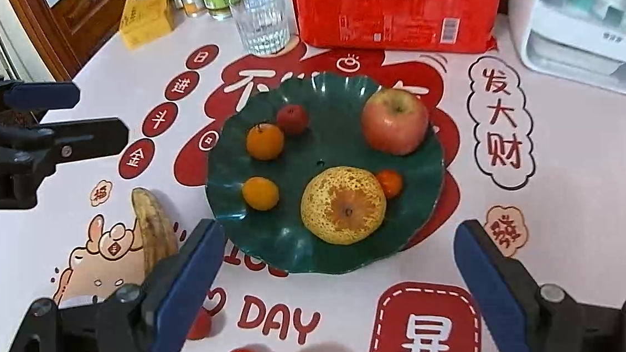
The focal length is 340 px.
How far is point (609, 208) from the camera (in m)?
0.29
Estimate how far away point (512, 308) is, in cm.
7.0
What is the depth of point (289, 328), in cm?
25.4
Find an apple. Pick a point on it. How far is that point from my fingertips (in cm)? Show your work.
Where the fingertips would meet: pixel (341, 223), depth ≈ 12.9 cm
Apple: pixel (394, 121), depth ≈ 31.7 cm
Forward = object depth − fingertip depth = 31.7 − 12.9 = 18.8 cm
Right of the fingertips ≈ 5.2 cm
Down from the fingertips ≈ -4.5 cm
Total distance = √(forward² + right² + down²) = √(18.8² + 5.2² + (-4.5)²) = 20.0 cm
